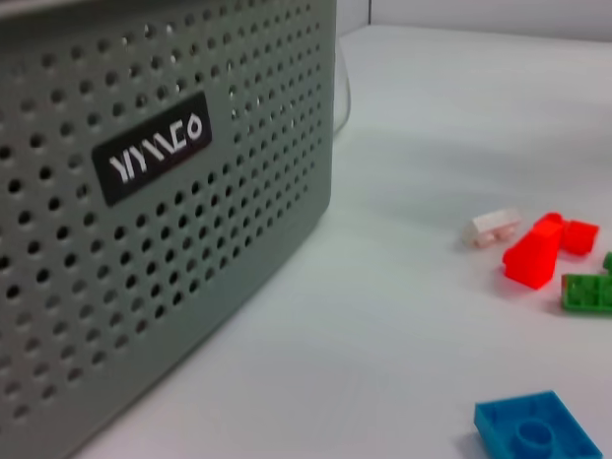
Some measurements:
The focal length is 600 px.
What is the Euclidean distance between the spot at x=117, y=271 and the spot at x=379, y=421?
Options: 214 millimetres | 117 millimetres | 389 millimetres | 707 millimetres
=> 117 millimetres
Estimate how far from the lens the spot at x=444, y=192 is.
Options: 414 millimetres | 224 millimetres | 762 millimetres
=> 414 millimetres
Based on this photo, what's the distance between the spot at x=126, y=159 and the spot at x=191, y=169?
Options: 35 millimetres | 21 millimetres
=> 35 millimetres
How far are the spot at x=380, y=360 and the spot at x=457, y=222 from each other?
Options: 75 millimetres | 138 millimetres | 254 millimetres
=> 138 millimetres
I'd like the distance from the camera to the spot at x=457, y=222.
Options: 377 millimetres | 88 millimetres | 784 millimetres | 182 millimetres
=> 377 millimetres
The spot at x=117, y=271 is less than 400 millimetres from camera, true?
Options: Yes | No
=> Yes
